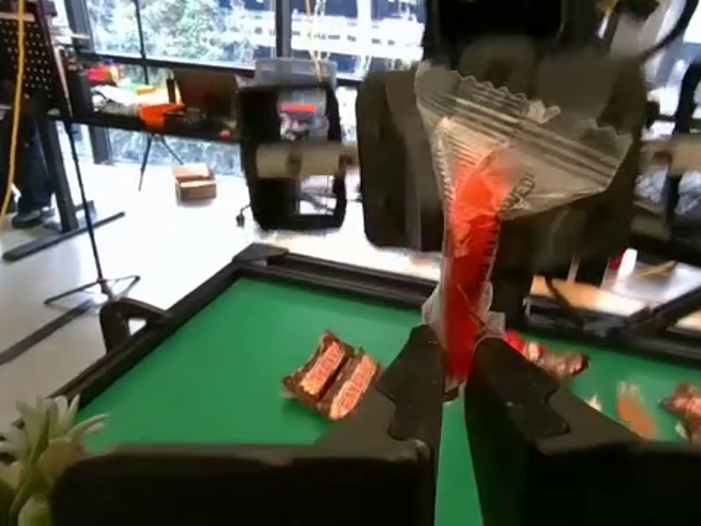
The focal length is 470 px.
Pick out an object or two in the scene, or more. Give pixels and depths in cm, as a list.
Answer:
- red packet [473, 219]: 9.5 cm

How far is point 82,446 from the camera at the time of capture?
0.274 m

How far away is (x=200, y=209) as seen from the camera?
3291 millimetres

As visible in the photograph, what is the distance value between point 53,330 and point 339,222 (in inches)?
85.82

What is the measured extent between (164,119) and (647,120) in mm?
2038

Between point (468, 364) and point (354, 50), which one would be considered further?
point (354, 50)

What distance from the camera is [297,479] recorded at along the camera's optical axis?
1.40 inches

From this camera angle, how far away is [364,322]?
579 mm

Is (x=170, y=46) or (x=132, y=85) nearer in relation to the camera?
(x=132, y=85)

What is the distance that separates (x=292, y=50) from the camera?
315.4cm

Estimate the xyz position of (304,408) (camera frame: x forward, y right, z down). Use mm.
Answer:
(445, -42, 136)

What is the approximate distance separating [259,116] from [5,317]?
2.378 meters

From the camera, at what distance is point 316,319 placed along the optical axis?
1.907ft

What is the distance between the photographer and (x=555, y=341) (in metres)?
0.551

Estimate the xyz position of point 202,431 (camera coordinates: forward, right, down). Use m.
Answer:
(0.415, -0.126, 0.145)

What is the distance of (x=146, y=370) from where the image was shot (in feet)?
1.595

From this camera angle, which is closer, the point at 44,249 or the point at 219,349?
the point at 219,349

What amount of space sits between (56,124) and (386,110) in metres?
2.880
